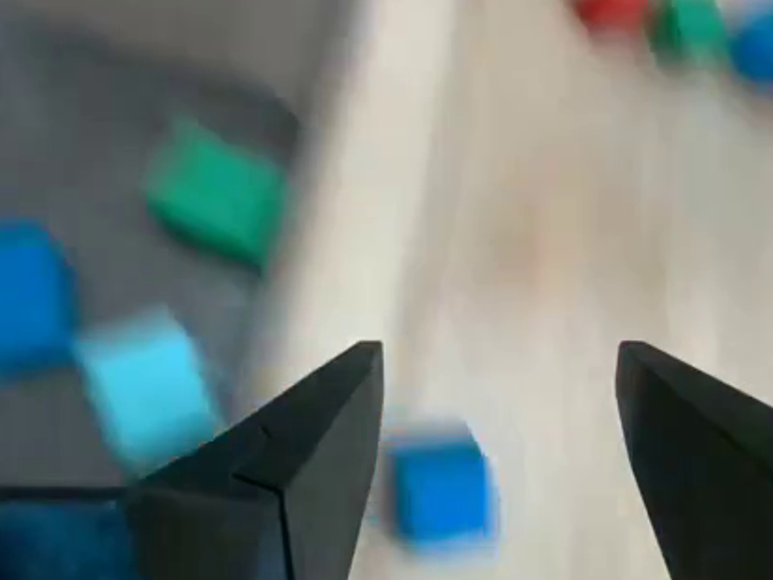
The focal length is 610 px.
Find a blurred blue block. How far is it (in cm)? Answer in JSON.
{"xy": [442, 491], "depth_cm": 19.9}
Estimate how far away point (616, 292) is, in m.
0.268
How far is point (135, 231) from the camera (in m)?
0.214
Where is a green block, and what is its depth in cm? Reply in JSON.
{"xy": [216, 193], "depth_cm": 21.0}
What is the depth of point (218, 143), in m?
0.213
